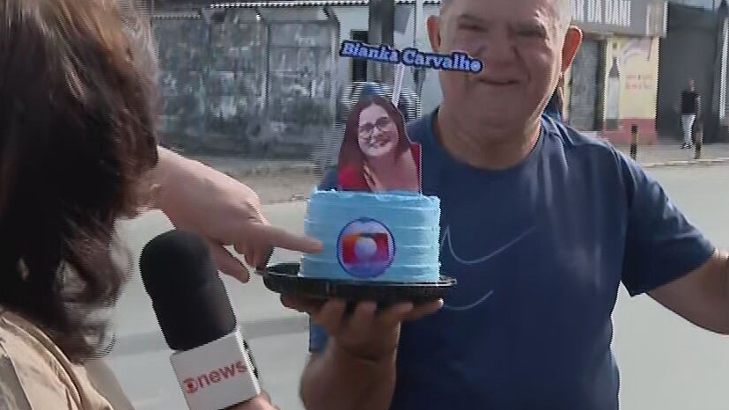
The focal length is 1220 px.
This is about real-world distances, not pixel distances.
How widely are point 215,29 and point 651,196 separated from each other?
93.2ft

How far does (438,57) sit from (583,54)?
26970 millimetres

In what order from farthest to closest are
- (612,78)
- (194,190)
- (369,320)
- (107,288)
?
1. (612,78)
2. (194,190)
3. (369,320)
4. (107,288)

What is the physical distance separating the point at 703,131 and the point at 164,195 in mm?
29721

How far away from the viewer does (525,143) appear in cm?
225

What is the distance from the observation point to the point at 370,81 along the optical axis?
2236 millimetres

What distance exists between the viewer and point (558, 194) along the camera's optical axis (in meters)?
2.24

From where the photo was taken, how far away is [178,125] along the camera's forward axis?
31473 millimetres

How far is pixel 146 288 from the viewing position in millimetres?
1632

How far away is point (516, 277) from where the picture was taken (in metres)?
2.12

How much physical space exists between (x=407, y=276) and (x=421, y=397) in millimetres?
348

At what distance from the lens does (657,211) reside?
7.82ft

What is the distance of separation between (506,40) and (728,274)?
2.30ft

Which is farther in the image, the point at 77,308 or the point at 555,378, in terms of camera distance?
the point at 555,378

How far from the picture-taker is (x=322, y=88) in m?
27.6

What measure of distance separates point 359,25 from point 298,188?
8.86 meters

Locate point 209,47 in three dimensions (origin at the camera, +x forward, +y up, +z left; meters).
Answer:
(30.35, 3.75, 3.65)

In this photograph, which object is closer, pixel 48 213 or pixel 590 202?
pixel 48 213

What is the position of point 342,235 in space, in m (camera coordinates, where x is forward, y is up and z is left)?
(1.84, -0.05, 0.03)

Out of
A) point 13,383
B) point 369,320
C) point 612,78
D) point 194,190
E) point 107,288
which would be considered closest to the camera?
point 13,383

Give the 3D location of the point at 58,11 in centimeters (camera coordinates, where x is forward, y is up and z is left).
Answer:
(137, 20, 32)

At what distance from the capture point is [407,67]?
6.87ft

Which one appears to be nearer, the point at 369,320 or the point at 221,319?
the point at 221,319
